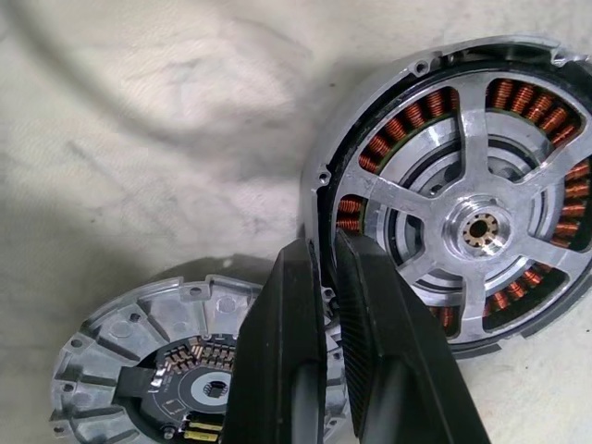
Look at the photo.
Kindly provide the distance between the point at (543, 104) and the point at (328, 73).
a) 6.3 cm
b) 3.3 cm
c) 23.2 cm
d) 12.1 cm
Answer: a
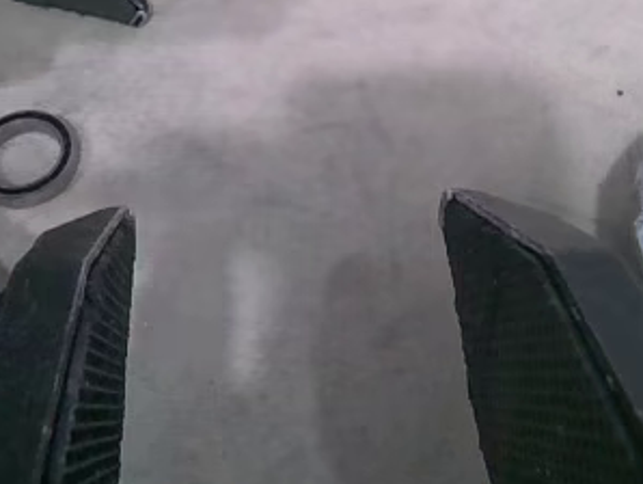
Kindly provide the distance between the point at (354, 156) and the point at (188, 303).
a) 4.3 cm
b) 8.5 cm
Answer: a
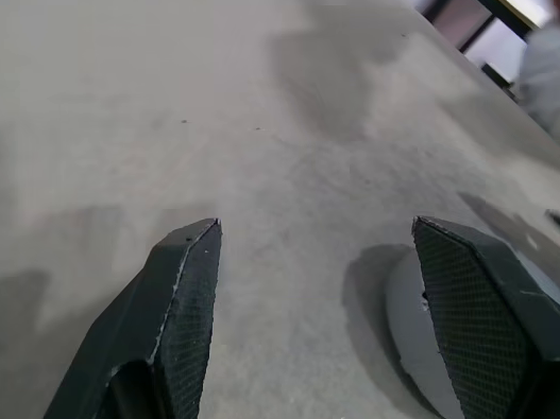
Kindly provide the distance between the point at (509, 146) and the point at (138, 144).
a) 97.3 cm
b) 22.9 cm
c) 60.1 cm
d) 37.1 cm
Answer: d
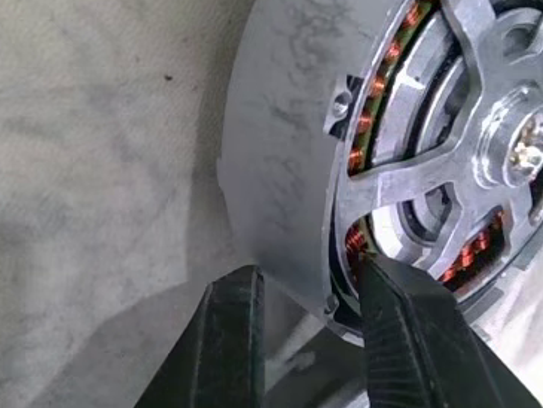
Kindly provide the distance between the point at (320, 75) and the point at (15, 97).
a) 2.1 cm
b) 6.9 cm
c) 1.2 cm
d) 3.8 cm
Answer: d
